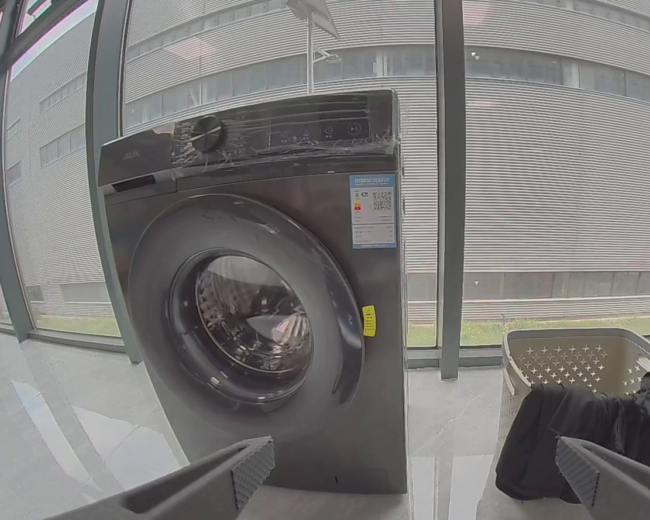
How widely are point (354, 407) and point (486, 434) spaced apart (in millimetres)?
489

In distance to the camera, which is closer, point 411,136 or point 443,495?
point 443,495

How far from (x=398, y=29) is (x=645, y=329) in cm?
164.7

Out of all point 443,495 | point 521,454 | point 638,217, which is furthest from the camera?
point 638,217

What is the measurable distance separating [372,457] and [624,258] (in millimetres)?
1221

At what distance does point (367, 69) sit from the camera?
97.4 cm

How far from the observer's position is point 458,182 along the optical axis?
2.772ft

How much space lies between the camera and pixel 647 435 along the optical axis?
29.0 centimetres

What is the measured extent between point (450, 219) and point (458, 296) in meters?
0.258

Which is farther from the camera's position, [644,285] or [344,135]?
[644,285]

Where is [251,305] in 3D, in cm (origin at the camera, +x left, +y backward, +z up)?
(15.0, -61.8, -8.8)

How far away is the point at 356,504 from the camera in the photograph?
578 millimetres

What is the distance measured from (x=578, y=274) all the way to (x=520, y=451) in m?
0.872

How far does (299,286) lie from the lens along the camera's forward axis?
470mm

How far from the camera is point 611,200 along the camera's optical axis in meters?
0.817

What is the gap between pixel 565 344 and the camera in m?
0.571

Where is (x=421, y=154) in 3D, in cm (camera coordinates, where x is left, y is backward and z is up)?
(-31.5, -98.0, 36.7)

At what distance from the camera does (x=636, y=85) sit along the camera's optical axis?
2.237ft

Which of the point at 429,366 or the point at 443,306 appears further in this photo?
the point at 429,366

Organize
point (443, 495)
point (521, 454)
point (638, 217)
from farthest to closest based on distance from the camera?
point (638, 217) > point (443, 495) > point (521, 454)

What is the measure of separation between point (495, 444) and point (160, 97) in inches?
69.85

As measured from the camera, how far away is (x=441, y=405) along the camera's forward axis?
868mm

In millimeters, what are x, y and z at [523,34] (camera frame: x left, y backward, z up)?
(-631, -778, 825)
